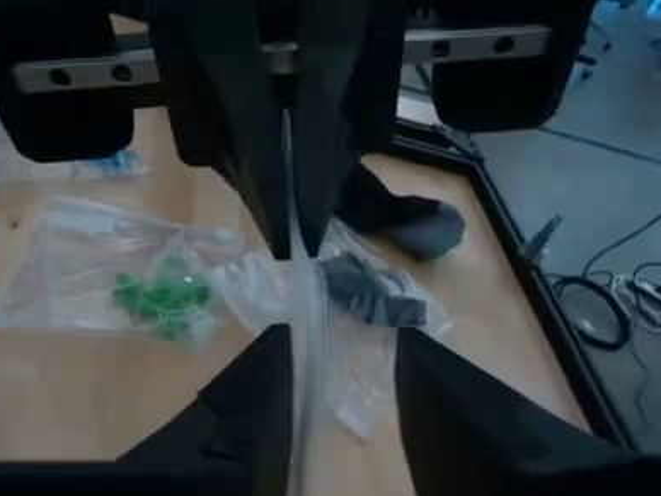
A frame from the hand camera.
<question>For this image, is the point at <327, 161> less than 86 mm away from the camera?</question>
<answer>no</answer>
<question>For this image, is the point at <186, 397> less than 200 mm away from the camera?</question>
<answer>no</answer>
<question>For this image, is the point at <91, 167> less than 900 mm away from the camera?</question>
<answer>yes</answer>
